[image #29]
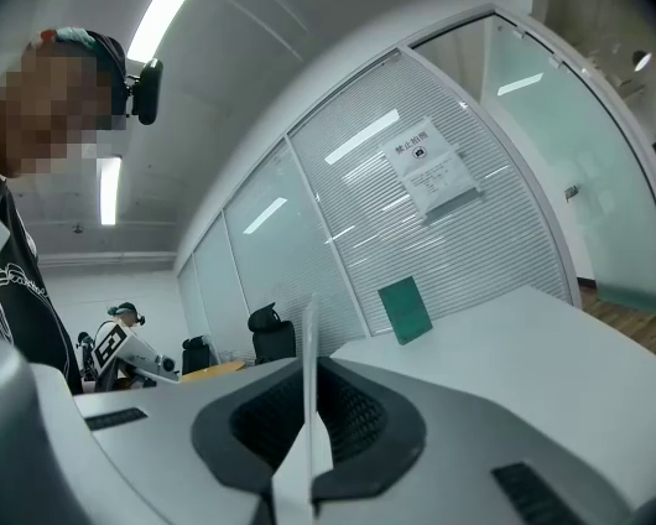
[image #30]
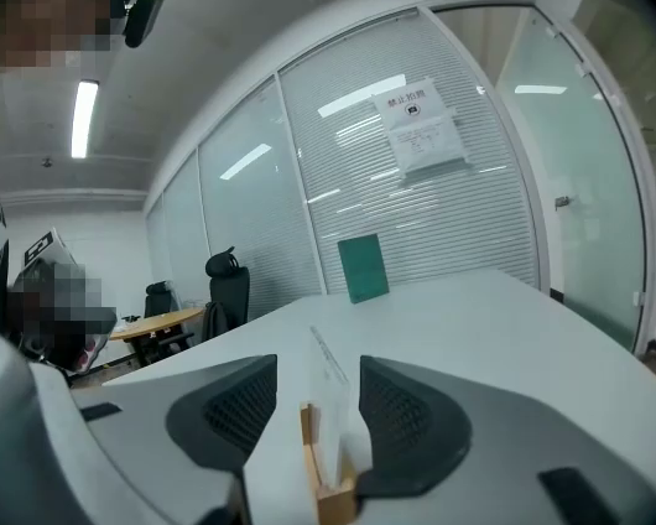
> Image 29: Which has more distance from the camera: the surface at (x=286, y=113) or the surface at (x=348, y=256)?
the surface at (x=286, y=113)
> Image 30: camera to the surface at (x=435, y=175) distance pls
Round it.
0.8m
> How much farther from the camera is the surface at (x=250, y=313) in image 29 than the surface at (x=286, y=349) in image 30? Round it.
1.2m
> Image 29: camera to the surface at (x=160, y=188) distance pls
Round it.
2.3m
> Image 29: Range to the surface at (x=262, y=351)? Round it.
1.2m
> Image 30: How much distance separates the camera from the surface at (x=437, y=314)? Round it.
0.4m
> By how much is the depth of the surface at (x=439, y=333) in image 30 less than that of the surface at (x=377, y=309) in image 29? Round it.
0.7m
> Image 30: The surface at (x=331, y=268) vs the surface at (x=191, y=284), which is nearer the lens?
the surface at (x=331, y=268)
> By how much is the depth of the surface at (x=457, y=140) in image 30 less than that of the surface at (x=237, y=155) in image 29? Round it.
1.1m
